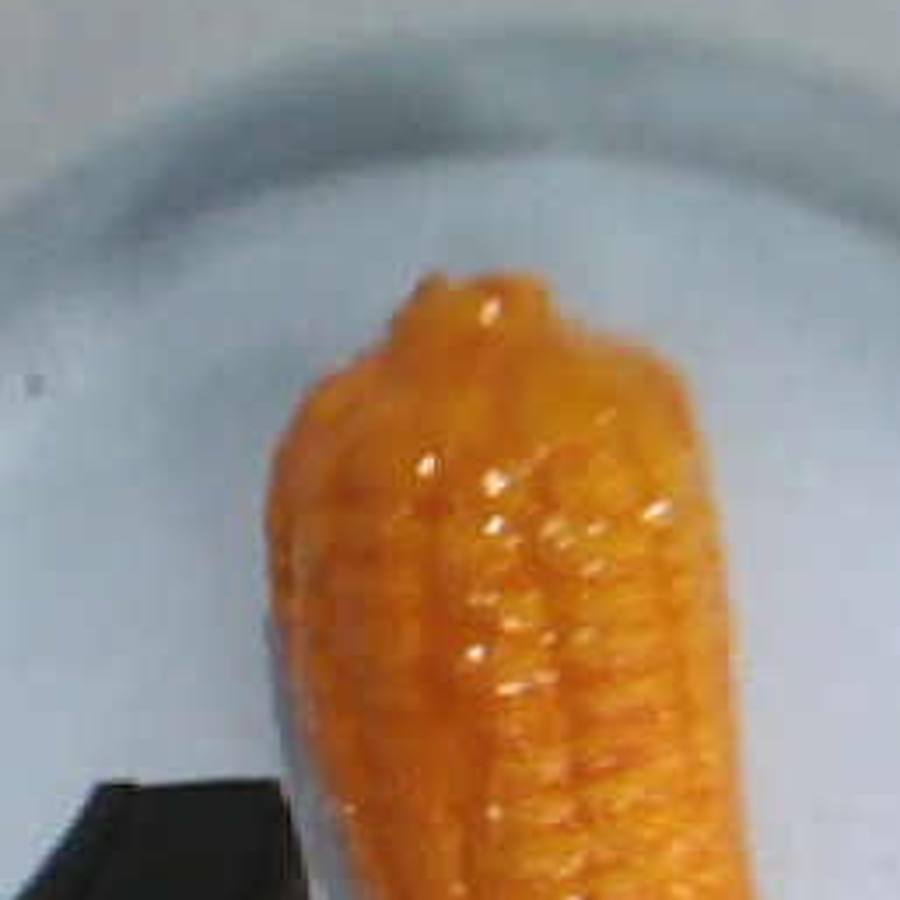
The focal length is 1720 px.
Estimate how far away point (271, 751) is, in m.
0.194
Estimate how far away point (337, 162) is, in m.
0.185
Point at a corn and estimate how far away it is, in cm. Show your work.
Location: (499, 583)
Opposite edges: (344, 835), (737, 788)
Apparent size = √((737 - 344)² + (835 - 788)²) = 396 px
Actual size ≈ 3.7 cm
Depth = focal length · actual size / apparent size = 1720 · 3.7 / 396 = 16.1 cm
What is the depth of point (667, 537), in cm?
15.6
